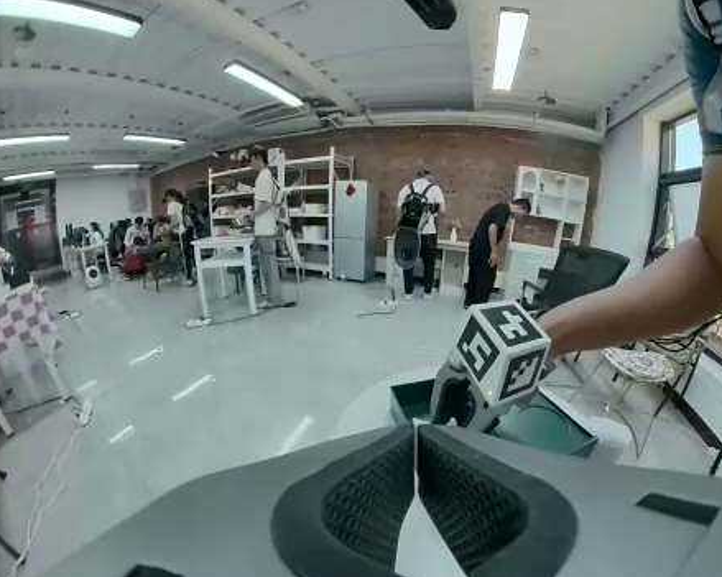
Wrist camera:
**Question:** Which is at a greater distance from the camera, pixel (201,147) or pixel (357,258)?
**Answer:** pixel (201,147)

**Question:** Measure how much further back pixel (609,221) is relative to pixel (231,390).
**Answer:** 0.96 m

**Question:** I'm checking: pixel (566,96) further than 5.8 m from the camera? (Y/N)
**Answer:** N

